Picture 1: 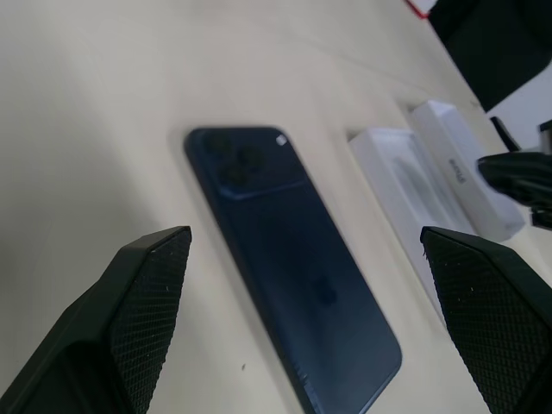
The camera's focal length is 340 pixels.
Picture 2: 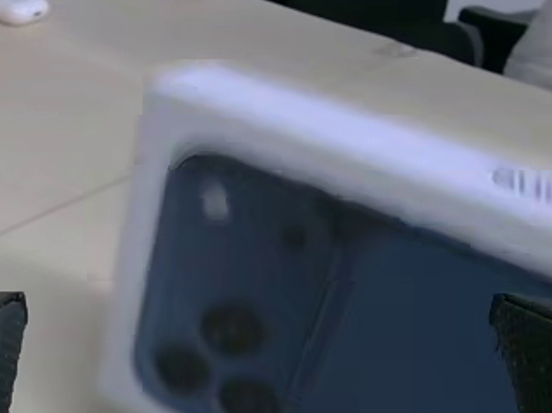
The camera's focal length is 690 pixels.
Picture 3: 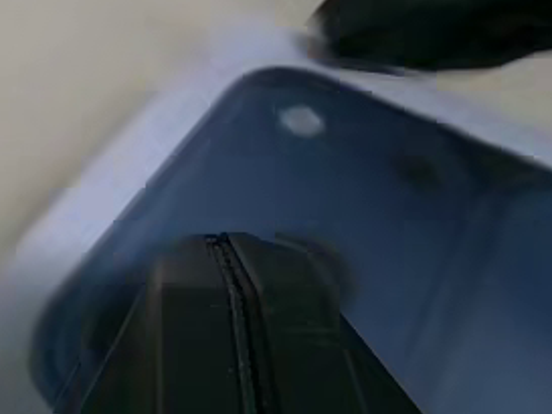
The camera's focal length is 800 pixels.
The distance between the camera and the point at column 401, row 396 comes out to 7 centimeters.
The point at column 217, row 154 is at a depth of 14 centimeters.
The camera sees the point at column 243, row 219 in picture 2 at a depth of 16 centimeters.
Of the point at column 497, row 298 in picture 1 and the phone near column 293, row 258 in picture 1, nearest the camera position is the point at column 497, row 298 in picture 1.
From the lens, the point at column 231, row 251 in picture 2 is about 16 centimeters away.
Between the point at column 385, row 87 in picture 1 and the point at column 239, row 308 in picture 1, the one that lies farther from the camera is the point at column 385, row 87 in picture 1.
